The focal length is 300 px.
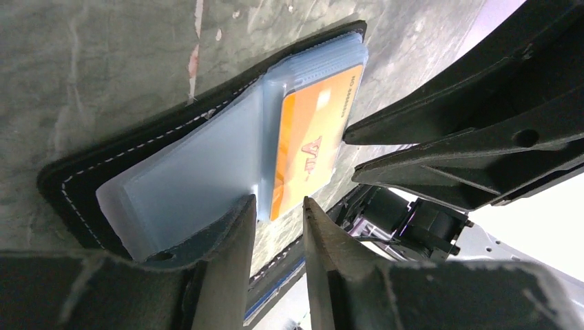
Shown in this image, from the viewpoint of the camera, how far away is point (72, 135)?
74 mm

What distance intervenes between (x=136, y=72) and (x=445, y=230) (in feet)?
1.410

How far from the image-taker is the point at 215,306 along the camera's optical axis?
72 mm

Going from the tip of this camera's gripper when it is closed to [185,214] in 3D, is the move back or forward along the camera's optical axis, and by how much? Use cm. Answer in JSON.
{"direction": "back", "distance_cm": 4.1}

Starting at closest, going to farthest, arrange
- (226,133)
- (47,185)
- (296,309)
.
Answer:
(47,185)
(226,133)
(296,309)

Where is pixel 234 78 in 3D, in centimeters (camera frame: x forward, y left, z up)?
(11.0, 2.1, 3.3)

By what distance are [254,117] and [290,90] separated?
0.018 m

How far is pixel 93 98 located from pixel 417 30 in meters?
0.272

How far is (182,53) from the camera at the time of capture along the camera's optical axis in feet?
0.287

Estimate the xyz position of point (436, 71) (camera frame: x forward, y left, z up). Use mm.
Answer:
(456, -224, 148)

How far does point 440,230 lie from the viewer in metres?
0.407

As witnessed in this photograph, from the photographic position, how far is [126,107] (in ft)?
0.269

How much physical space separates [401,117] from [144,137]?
5.25 inches

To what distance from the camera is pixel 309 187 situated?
0.185 m

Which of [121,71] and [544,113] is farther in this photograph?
[544,113]

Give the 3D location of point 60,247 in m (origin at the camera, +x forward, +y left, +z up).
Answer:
(0.088, 0.069, -0.024)

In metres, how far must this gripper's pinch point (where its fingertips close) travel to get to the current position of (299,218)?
0.130

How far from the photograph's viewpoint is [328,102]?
14.2 centimetres

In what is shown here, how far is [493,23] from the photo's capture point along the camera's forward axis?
54.7 centimetres

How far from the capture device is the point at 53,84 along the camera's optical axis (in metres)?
0.065

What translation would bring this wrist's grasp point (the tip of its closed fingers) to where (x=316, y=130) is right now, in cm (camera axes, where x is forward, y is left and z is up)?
(0.0, -1.9, 3.5)

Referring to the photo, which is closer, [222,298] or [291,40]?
[222,298]

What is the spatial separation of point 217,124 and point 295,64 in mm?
43

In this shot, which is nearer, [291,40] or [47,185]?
[47,185]

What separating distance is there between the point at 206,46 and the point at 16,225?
0.070 meters

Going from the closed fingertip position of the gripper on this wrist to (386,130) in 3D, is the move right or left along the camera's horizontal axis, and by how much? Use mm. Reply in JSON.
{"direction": "right", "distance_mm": 63}

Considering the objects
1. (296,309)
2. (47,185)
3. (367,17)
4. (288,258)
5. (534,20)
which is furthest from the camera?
(296,309)
